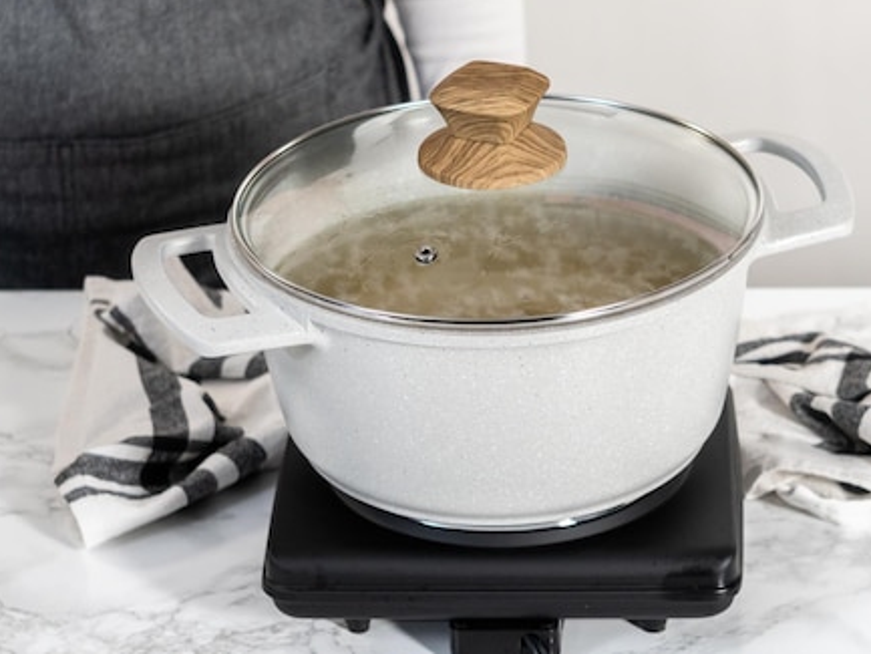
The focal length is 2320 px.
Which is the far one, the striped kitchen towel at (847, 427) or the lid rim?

The striped kitchen towel

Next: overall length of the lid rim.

23.6 cm

